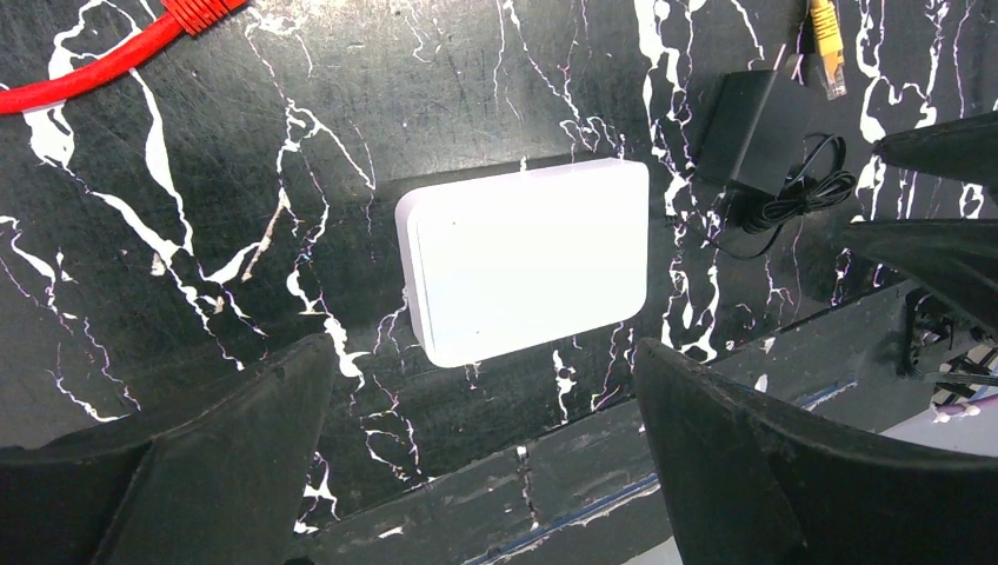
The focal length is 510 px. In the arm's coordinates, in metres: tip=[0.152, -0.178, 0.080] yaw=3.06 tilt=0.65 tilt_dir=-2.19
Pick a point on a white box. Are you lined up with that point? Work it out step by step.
White box: at (525, 241)
Where the gripper would land if lowered straight down: (436, 295)
Offset right in the image ~ 0.037 m
Offset up in the image ~ 0.017 m
Image right, in the arm's axes = (cos(yaw), sin(yaw)) = (cos(3.06), sin(3.06)) = (-0.997, 0.082)
Image up, in the arm's axes = (-sin(yaw), cos(yaw)) = (-0.082, -0.997)
Move = offset right * image right + offset up * image up = 0.037 * (-0.997, 0.082) + 0.017 * (-0.082, -0.997) = (-0.038, -0.014) m
Target = tip + move = (0.152, -0.178) + (-0.038, -0.014) = (0.114, -0.192) m
Length of the move = sqrt((-0.038)**2 + (-0.014)**2) = 0.040 m
Lined up (within 0.02 m)? 0.040 >= 0.02, so no
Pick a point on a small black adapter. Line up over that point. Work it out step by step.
Small black adapter: at (760, 123)
Where the gripper would land if lowered straight down: (436, 295)
Offset right in the image ~ 0.148 m
Offset up in the image ~ 0.061 m
Image right, in the arm's axes = (cos(yaw), sin(yaw)) = (cos(3.06), sin(3.06)) = (-0.997, 0.082)
Image up, in the arm's axes = (-sin(yaw), cos(yaw)) = (-0.082, -0.997)
Move = offset right * image right + offset up * image up = 0.148 * (-0.997, 0.082) + 0.061 * (-0.082, -0.997) = (-0.153, -0.049) m
Target = tip + move = (0.152, -0.178) + (-0.153, -0.049) = (-0.001, -0.227) m
Length of the move = sqrt((-0.153)**2 + (-0.049)**2) = 0.161 m
Lined up before the move (within 0.02 m)? 0.161 >= 0.02, so no
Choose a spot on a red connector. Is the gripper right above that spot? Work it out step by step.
Red connector: at (78, 85)
Where the gripper would land if lowered straight down: (436, 295)
Offset right in the image ~ -0.102 m
Offset up in the image ~ 0.073 m
Image right, in the arm's axes = (cos(yaw), sin(yaw)) = (cos(3.06), sin(3.06)) = (-0.997, 0.082)
Image up, in the arm's axes = (-sin(yaw), cos(yaw)) = (-0.082, -0.997)
Move = offset right * image right + offset up * image up = -0.102 * (-0.997, 0.082) + 0.073 * (-0.082, -0.997) = (0.096, -0.081) m
Target = tip + move = (0.152, -0.178) + (0.096, -0.081) = (0.248, -0.259) m
Length of the move = sqrt(0.096**2 + (-0.081)**2) = 0.126 m
Lined up (within 0.02 m)? 0.126 >= 0.02, so no
